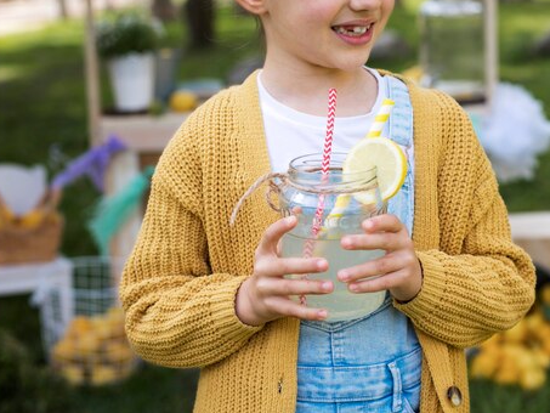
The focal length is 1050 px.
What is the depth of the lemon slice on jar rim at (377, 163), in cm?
145.7
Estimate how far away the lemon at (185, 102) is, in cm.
442.2
